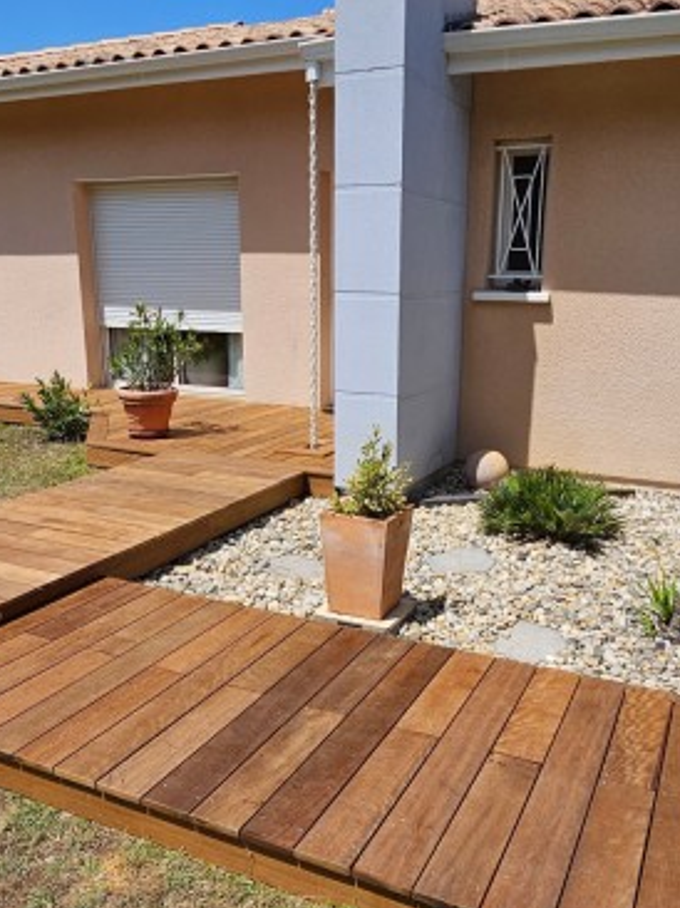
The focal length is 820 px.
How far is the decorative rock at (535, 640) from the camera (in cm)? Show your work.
Edge pixels: (500, 637), (564, 653)
Real size ≈ 31.9 cm
Size in pixels = sqrt((564 - 500)^2 + (653 - 637)^2) = 66 px
Depth = focal length * real size / size in pixels = 820 * 31.9 / 66 = 396.3 cm
